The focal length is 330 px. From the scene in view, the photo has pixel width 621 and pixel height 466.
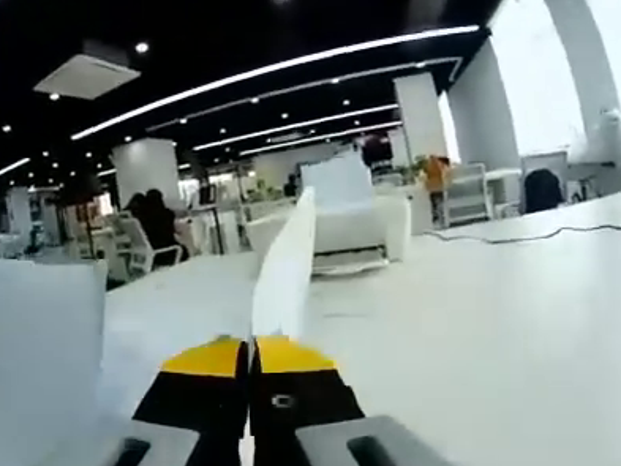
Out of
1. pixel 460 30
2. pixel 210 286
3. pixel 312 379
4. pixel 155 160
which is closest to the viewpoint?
pixel 312 379

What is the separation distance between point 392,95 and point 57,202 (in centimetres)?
595.0

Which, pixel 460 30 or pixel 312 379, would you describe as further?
pixel 460 30

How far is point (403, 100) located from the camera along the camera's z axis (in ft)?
17.34

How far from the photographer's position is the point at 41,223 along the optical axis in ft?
12.64

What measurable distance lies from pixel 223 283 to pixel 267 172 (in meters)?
4.55

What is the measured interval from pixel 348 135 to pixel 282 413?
18.881 feet

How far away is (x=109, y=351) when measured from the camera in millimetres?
449

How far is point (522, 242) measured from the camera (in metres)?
0.72

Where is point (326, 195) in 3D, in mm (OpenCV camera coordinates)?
(53, -123, 1094)

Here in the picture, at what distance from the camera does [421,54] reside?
183.42 inches

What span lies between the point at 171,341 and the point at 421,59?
5.70 meters

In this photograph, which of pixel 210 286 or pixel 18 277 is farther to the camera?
pixel 210 286

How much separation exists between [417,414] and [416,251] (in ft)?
2.11

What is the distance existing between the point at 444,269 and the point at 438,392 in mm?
427

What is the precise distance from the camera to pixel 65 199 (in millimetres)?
3944

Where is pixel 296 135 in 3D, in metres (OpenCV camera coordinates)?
(-0.211, -1.602, 5.312)

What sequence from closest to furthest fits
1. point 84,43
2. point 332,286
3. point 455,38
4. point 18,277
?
point 18,277, point 332,286, point 84,43, point 455,38

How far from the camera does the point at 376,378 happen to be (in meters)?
0.35

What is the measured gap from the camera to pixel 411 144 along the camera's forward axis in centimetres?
533.1

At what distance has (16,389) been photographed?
0.673ft

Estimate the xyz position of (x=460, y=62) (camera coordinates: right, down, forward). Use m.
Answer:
(2.811, -2.840, 4.926)

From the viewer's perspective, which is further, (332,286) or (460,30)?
(460,30)
